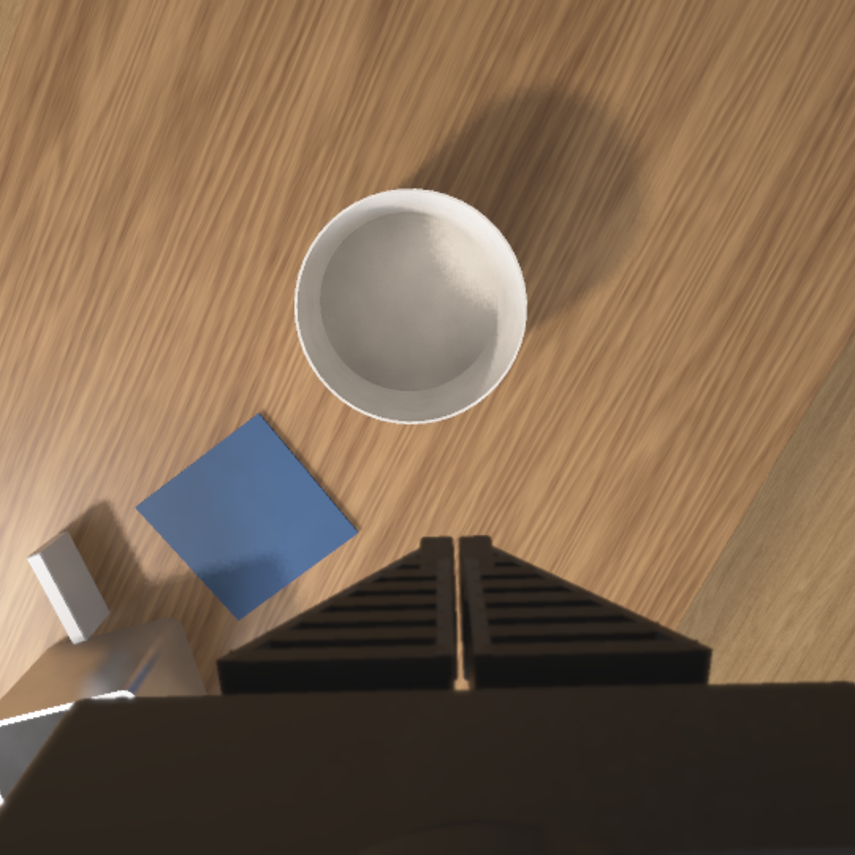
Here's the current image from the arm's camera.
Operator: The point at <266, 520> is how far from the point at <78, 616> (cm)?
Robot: 12.0 cm.
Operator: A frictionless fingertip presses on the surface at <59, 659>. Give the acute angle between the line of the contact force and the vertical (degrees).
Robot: 90 degrees.
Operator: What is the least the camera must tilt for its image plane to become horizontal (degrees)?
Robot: 13 degrees.
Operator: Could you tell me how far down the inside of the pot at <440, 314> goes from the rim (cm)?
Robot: 7.1 cm.
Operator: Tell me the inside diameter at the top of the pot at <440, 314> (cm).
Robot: 11.0 cm.
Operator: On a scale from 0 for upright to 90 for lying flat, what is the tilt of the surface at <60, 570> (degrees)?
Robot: 1 degree.
